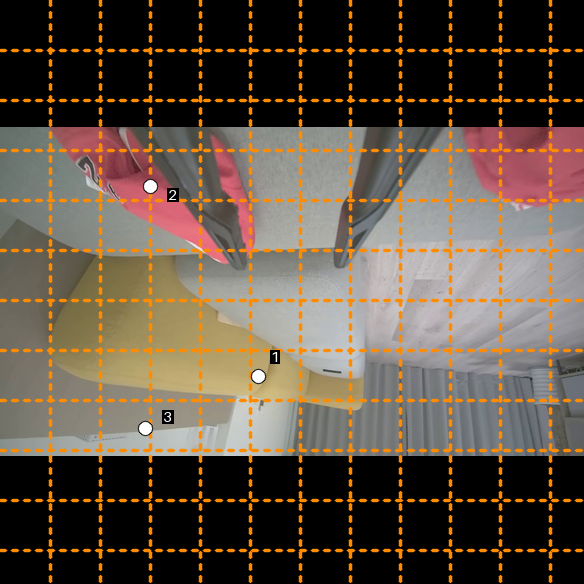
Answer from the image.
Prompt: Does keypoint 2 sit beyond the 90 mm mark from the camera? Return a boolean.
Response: True

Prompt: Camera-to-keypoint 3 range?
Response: 1029 mm.

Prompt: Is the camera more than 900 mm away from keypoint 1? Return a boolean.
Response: True

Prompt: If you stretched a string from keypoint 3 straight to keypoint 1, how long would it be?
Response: 648 mm.

